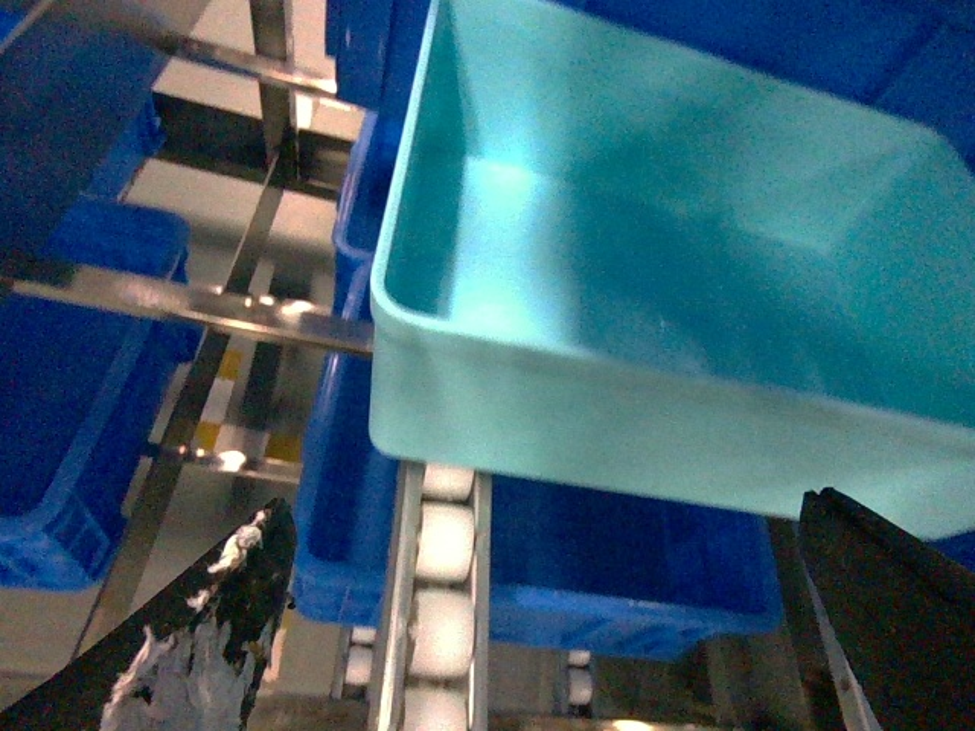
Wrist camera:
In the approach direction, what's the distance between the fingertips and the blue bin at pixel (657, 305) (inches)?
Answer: about 10.2 in
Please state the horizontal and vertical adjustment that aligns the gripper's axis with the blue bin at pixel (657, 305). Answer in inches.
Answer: right 3.4 in and down 3.0 in
